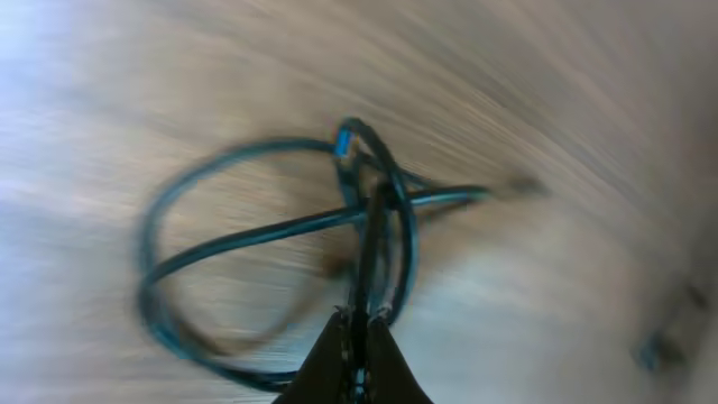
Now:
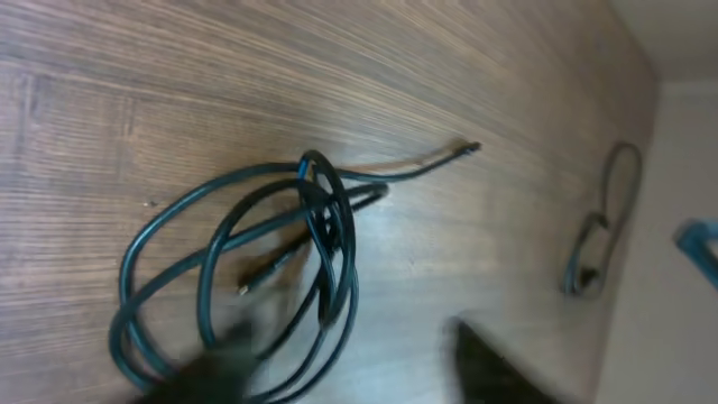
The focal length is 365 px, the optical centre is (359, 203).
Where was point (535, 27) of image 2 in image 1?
[670, 79]
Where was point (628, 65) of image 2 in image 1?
out of view
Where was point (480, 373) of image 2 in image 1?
on the gripper
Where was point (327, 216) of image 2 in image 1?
moved
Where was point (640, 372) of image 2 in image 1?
out of view
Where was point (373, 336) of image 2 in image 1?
[443, 355]
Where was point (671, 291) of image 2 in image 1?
out of view
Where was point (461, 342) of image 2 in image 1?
on the gripper
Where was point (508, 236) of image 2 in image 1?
[595, 290]
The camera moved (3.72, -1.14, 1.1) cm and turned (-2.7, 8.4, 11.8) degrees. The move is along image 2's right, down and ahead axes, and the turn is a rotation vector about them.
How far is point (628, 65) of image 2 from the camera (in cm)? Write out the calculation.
Match in image 1: out of view, so can't triangulate
Depth by eye ≈ 59.2 cm
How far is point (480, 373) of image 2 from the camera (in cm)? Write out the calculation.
Match in image 1: it moves with the camera, so can't triangulate
Depth by eye ≈ 6.5 cm
